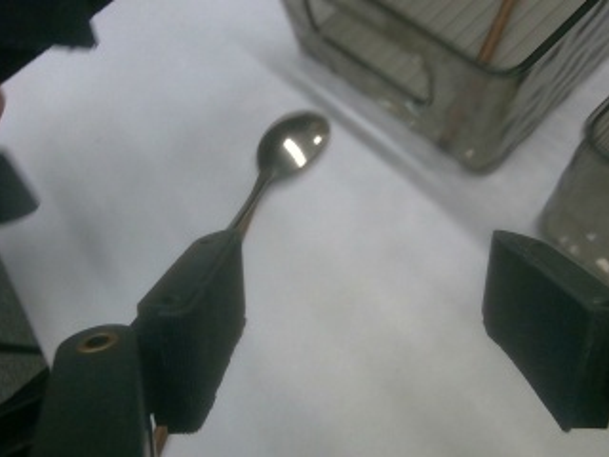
Camera-to-spoon at 294,143 range? 9.4 inches.
Depth estimate for the spot at pixel 105,58, please. It's 12.3 inches away.
At what distance from the camera does the spot at pixel 360,189 appear? Maybe 8.7 inches.
Please report the distance between the lens and the spot at pixel 155,23. The depth is 12.3 inches.
Which object, the spot at pixel 558,141 or the spot at pixel 166,294, has more distance to the camera? The spot at pixel 558,141 sits farther back.
